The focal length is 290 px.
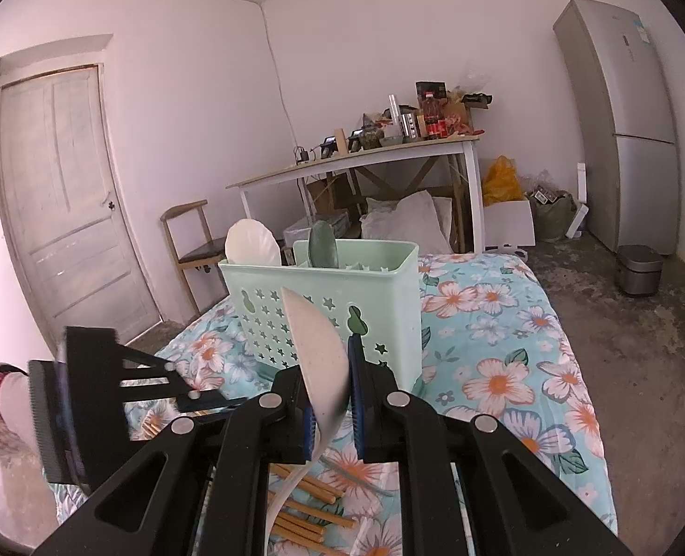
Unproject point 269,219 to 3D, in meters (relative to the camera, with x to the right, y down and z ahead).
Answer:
(-0.608, -0.488, 2.317)

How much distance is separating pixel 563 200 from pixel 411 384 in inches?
76.96

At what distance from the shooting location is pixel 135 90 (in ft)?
4.023

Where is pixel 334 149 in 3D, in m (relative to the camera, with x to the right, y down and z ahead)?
(-0.041, -0.755, 1.578)

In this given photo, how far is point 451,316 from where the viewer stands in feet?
1.046

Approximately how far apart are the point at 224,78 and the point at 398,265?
2.494 m

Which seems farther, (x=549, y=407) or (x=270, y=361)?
(x=270, y=361)

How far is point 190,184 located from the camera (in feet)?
5.581

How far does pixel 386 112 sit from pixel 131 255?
204.3 centimetres

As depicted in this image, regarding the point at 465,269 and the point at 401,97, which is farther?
the point at 401,97

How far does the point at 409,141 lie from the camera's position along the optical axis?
4.127 ft

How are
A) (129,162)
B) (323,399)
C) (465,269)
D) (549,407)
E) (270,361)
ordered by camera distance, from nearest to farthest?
(323,399), (549,407), (270,361), (465,269), (129,162)

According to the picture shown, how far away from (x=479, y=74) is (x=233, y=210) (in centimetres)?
211.5

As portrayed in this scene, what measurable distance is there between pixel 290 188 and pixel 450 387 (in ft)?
8.303

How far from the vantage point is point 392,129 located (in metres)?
1.308

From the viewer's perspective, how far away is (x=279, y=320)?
0.248 meters

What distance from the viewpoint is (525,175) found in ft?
5.571

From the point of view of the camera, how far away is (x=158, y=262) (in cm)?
157.1

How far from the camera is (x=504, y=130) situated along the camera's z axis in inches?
64.89

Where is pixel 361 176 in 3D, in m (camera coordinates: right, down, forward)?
(0.159, -0.830, 2.249)

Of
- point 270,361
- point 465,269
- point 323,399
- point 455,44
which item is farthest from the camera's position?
point 455,44

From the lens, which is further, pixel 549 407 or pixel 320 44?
pixel 320 44

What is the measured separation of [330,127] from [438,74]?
105.6cm
